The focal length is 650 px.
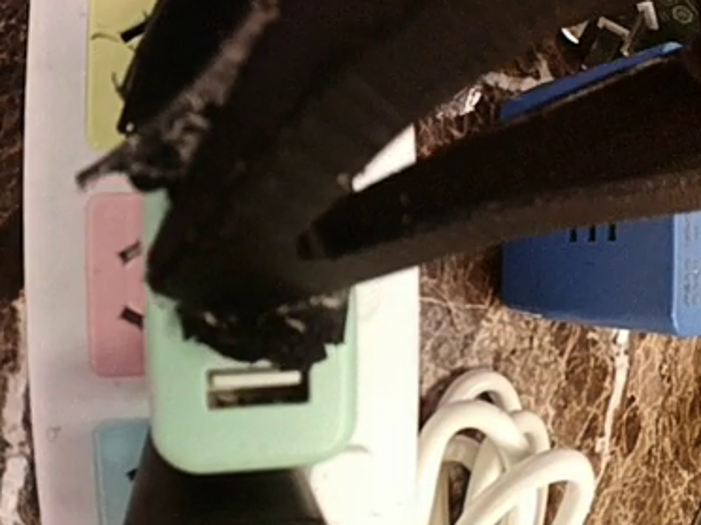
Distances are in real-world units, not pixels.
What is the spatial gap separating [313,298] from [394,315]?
0.188ft

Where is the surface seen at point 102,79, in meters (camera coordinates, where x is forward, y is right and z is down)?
(0.109, -0.045, -0.034)

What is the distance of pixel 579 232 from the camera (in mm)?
143

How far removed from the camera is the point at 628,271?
0.424 feet

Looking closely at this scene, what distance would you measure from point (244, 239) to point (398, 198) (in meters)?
0.016

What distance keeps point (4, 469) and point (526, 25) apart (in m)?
0.144

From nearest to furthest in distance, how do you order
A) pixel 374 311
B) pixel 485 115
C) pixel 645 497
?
pixel 374 311, pixel 485 115, pixel 645 497

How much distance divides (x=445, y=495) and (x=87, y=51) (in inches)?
5.04

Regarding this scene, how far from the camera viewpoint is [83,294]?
109mm

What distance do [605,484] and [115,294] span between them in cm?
16.2

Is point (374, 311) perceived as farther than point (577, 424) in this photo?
No

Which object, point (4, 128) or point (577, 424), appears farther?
point (577, 424)

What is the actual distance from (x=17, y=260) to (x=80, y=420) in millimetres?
45

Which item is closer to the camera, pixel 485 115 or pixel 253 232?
pixel 253 232

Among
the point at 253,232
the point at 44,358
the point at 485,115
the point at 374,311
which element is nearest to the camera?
the point at 253,232

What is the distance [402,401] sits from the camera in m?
0.130

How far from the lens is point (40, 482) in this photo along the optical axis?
0.350ft

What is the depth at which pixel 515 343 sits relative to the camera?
0.577 ft

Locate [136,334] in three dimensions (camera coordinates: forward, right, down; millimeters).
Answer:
(112, -38, 13)

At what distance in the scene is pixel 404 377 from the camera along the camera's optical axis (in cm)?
13.0

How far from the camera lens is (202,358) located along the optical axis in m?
0.073

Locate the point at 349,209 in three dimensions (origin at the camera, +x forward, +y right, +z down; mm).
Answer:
(66, 0, -5)

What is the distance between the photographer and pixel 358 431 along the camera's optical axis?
0.126 meters
